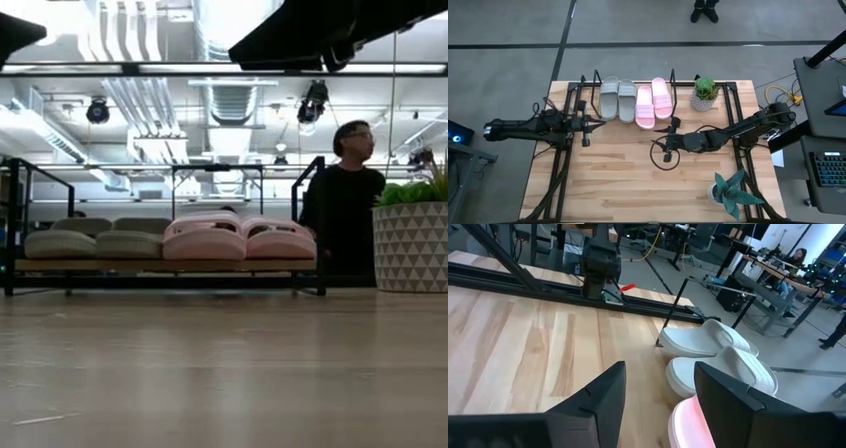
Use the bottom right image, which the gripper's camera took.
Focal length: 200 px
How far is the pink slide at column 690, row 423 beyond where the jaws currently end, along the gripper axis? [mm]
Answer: About 117 mm.
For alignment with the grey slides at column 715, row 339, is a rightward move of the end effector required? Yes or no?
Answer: Yes.
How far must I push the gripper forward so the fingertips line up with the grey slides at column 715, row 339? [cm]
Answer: About 32.7 cm.
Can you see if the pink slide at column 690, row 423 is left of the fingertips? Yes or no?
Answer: No.
